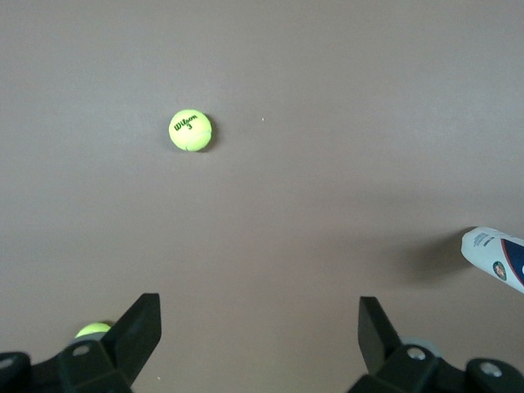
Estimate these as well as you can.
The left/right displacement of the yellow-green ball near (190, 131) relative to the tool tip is 13.7 centimetres to the left.
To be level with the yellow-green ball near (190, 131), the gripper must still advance 39.2 centimetres.
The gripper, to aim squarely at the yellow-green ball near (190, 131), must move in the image up.
